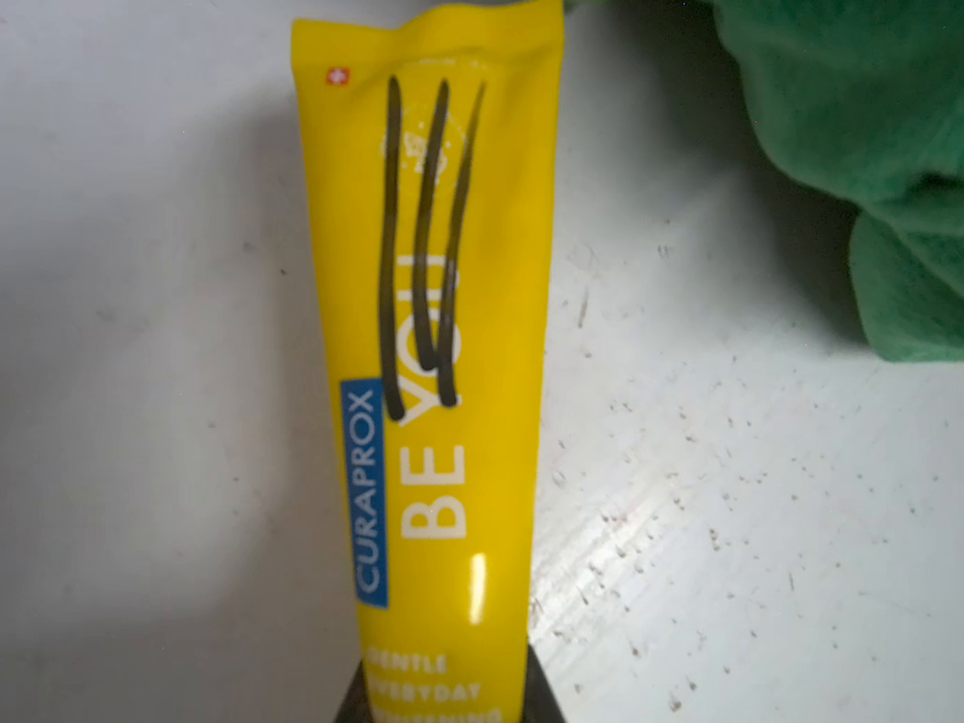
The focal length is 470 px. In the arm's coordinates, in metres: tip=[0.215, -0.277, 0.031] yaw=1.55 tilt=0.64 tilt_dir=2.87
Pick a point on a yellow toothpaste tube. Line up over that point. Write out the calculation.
Yellow toothpaste tube: at (437, 427)
Spot straight below the gripper: (437, 669)
Offset right in the image ~ -0.006 m
Offset up in the image ~ 0.043 m
Image right, in the arm's axes = (cos(yaw), sin(yaw)) = (cos(1.55), sin(1.55)) = (0.021, 1.000)
Image up, in the arm's axes = (-sin(yaw), cos(yaw)) = (-1.000, 0.021)
Move = offset right * image right + offset up * image up = -0.006 * (0.021, 1.000) + 0.043 * (-1.000, 0.021) = (-0.043, -0.005) m
Target = tip + move = (0.215, -0.277) + (-0.043, -0.005) = (0.172, -0.282) m
Distance to move = sqrt((-0.043)**2 + (-0.005)**2) = 0.043 m
Lined up before moving (within 0.02 m)? 0.043 >= 0.02, so no
